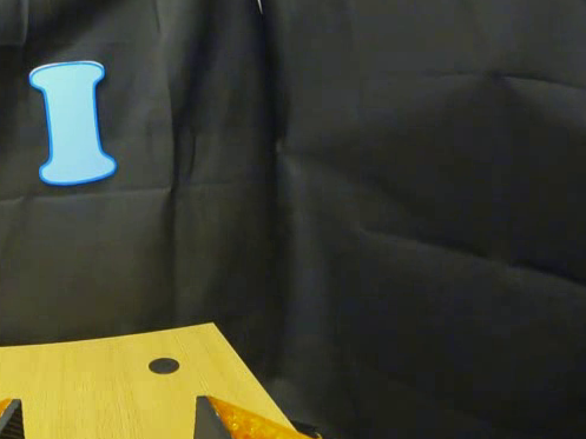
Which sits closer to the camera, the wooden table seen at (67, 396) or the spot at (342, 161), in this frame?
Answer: the wooden table seen at (67, 396)
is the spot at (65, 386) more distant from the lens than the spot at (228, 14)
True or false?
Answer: false
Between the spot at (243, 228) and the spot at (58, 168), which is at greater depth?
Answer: the spot at (243, 228)
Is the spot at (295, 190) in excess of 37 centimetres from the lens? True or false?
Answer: true
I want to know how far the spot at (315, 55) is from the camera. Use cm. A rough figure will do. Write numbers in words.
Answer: eighty-two centimetres
